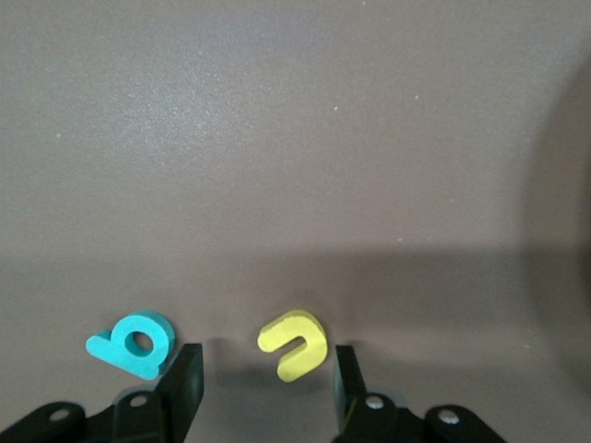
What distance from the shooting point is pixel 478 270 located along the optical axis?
6.31 inches

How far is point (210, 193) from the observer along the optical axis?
16.5 centimetres

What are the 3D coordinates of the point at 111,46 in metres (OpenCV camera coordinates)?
(-0.074, -0.071, 0.163)

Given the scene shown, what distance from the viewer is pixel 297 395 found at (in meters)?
0.169

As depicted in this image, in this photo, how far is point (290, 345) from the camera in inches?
6.58

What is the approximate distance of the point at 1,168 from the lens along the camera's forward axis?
0.553 ft

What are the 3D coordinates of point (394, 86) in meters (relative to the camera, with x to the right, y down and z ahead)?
(0.039, -0.053, 0.157)

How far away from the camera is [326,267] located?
0.539 ft

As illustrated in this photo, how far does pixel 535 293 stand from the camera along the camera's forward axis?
0.159 meters

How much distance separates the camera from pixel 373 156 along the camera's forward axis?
6.29 inches

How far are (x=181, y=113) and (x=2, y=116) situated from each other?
76mm

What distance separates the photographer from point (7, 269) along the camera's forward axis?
0.172m

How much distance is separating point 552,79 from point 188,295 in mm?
167

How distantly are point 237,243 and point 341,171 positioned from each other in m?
0.051

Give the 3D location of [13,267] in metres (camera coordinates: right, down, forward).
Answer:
(-0.120, 0.020, 0.172)

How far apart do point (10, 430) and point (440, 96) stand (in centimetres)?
17.4

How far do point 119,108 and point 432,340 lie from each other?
0.158 m

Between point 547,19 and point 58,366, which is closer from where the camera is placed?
point 547,19

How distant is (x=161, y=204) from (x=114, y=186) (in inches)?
0.83
